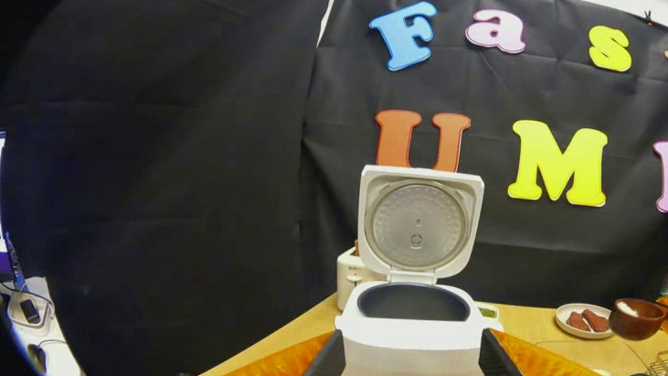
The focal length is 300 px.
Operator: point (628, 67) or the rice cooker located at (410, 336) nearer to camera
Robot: It looks like the rice cooker located at (410, 336) is nearer.
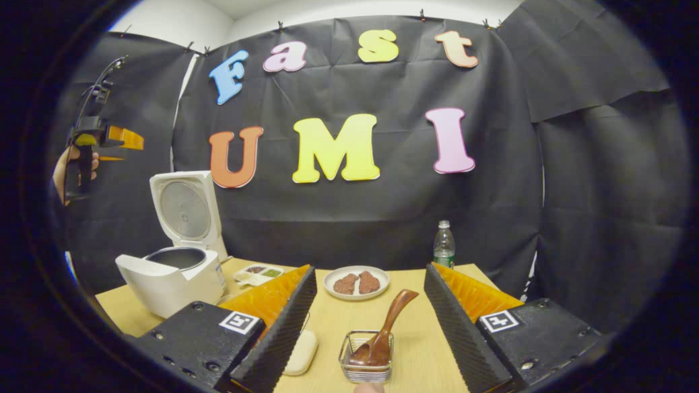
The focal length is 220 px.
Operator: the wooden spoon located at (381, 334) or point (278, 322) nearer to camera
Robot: It looks like point (278, 322) is nearer.
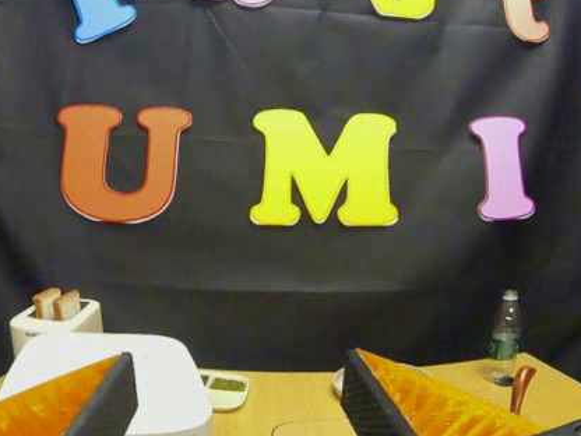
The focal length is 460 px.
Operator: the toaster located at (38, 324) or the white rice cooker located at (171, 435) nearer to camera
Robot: It looks like the white rice cooker is nearer.
